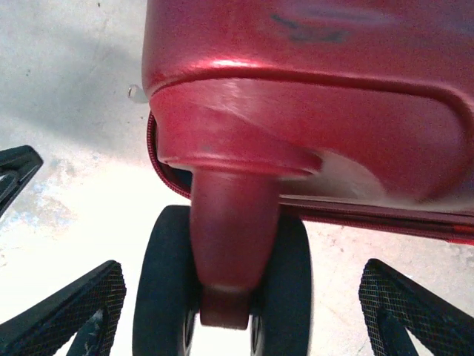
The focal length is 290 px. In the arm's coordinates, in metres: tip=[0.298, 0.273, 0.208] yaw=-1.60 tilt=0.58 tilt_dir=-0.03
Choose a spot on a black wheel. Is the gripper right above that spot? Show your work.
Black wheel: pixel (286, 285)
Going straight down, the gripper lands at: (241, 275)
Error right in the image ≈ 0.012 m
Error up in the image ≈ 0.002 m
Image right, in the arm's axes = (cos(yaw), sin(yaw)) = (cos(-1.60), sin(-1.60)) = (-0.029, -1.000)
Image up, in the arm's axes = (-sin(yaw), cos(yaw)) = (1.000, -0.029)
Move = error right · image right + error up · image up = 0.012 · (-0.029, -1.000) + 0.002 · (1.000, -0.029) = (0.002, -0.012) m
Target = tip + move = (0.298, 0.273) + (0.002, -0.012) = (0.300, 0.261) m
Distance to move = √(0.002² + (-0.012)²) = 0.012 m
Lined up (within 0.02 m)? 0.012 < 0.02, so yes
